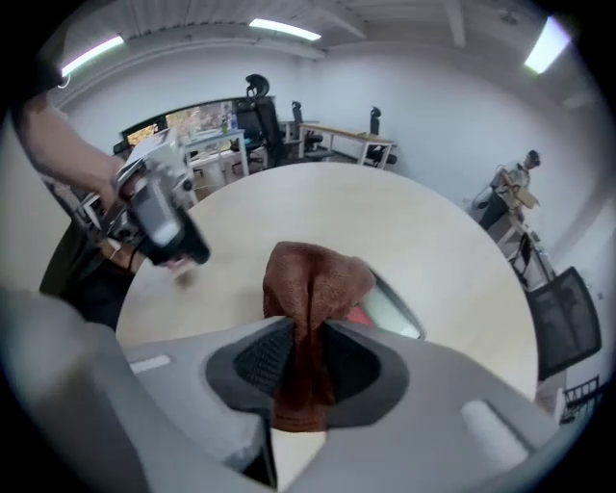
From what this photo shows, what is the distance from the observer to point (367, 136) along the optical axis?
4.745 feet

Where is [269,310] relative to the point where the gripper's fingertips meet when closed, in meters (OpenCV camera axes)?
(-0.026, 0.002, 0.006)

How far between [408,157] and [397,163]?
0.752 ft

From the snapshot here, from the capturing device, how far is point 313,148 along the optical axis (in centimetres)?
302.0

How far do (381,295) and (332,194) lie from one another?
27.5 cm

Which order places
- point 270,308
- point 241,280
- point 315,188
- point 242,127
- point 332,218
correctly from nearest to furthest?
point 270,308 < point 241,280 < point 332,218 < point 315,188 < point 242,127

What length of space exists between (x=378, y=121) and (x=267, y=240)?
3004 mm

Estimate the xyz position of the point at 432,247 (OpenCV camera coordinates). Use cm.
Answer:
(26.6, 0.7, 25.6)

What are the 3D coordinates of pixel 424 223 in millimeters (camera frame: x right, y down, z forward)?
(295, -53, 308)

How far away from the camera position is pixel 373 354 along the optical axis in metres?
0.061

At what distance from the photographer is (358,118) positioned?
7.620 ft

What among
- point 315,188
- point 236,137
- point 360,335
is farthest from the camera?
point 236,137

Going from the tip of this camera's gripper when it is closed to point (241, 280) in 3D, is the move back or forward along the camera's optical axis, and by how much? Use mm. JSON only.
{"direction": "forward", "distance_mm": 79}

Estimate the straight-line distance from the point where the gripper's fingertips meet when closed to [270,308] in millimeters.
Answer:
24

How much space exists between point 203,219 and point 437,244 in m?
0.512

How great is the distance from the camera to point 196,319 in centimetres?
14.2

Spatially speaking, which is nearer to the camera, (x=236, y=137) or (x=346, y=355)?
(x=346, y=355)

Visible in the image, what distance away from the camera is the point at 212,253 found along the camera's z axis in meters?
0.207

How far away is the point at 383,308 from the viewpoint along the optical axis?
12.9 cm

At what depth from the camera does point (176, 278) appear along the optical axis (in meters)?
0.171

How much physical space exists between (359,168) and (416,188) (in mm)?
227

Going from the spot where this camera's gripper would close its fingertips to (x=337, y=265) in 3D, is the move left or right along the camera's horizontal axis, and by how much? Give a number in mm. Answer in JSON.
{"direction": "right", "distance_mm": 29}

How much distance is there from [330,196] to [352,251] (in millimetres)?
167

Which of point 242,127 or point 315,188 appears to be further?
point 242,127

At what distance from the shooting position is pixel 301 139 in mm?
1960

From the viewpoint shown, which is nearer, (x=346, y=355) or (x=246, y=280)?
(x=346, y=355)

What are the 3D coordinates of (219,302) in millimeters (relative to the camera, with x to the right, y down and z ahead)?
(-113, 74, 161)
